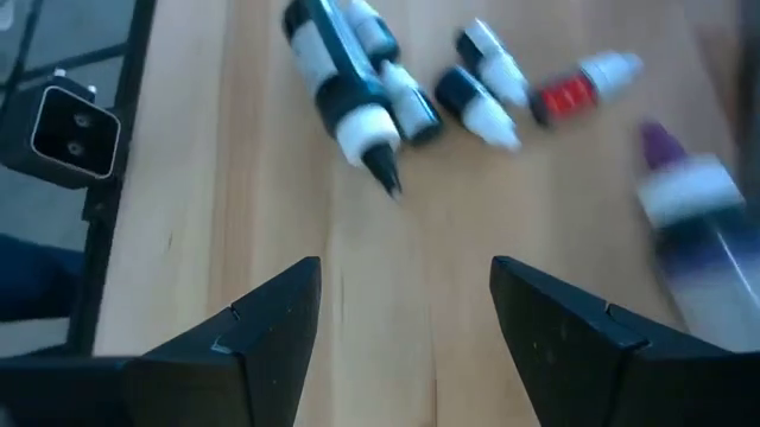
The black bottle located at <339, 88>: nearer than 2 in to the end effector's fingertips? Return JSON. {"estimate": false}
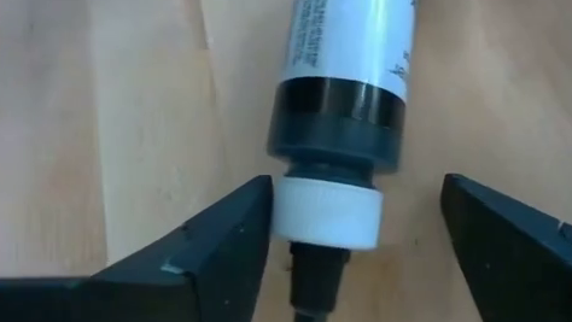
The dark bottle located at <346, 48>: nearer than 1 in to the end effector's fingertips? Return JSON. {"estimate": false}
